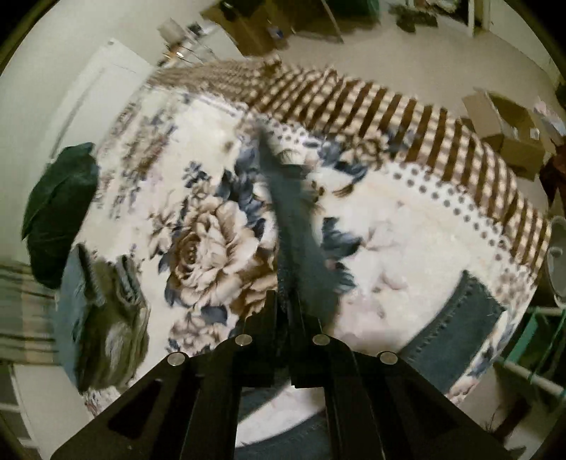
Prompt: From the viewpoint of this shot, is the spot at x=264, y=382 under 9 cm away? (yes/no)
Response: Yes.

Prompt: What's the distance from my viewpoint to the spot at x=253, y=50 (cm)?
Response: 121.6

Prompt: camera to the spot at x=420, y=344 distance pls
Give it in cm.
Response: 16.0

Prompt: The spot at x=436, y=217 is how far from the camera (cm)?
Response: 18.2

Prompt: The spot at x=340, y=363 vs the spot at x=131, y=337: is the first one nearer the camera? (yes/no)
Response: Yes.

